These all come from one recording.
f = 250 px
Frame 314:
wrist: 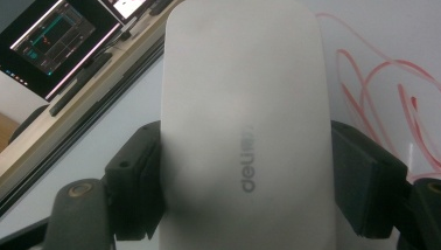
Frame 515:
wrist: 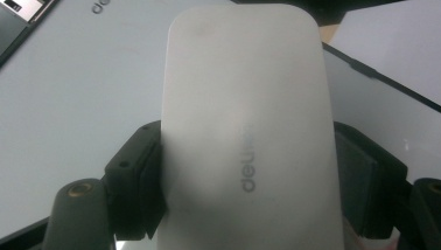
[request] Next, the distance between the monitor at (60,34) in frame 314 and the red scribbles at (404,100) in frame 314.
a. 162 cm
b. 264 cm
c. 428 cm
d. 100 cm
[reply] a. 162 cm
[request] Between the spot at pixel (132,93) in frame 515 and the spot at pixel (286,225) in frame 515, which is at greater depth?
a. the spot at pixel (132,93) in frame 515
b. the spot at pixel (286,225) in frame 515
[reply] a. the spot at pixel (132,93) in frame 515
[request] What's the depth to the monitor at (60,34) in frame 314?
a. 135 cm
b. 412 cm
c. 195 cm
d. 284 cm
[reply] a. 135 cm
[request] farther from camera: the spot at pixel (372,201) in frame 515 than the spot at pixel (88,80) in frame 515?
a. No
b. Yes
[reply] a. No
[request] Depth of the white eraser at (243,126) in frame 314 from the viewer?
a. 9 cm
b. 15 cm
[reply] a. 9 cm
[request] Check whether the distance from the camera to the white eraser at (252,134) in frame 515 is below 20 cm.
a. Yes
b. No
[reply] a. Yes
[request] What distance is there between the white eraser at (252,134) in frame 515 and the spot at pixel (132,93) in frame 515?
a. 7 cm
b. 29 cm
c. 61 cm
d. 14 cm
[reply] a. 7 cm
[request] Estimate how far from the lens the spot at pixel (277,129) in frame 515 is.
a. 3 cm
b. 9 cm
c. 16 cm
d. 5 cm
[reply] b. 9 cm
